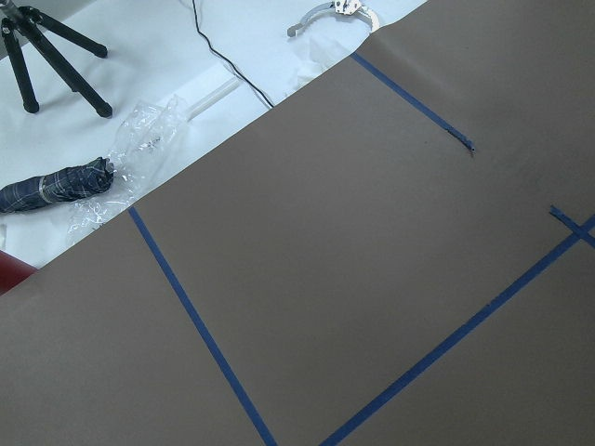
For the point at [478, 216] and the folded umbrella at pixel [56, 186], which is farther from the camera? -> folded umbrella at pixel [56, 186]
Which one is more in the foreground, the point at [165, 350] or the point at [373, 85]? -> point at [165, 350]
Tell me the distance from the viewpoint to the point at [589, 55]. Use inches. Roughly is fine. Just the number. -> 23
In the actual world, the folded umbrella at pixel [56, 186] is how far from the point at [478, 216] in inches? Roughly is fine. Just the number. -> 26
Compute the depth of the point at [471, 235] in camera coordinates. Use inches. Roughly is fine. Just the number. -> 20
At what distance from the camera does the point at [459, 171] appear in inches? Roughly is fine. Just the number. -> 21
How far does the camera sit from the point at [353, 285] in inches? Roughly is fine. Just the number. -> 20
